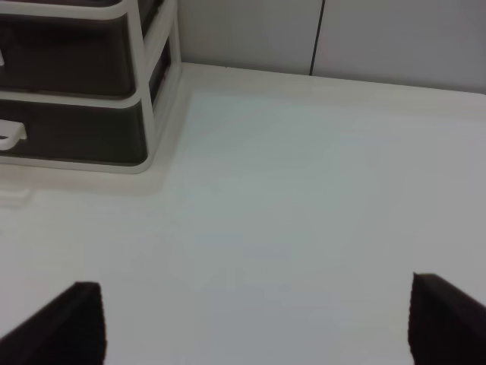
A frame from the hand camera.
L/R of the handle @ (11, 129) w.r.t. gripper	left
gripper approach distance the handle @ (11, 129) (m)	0.336
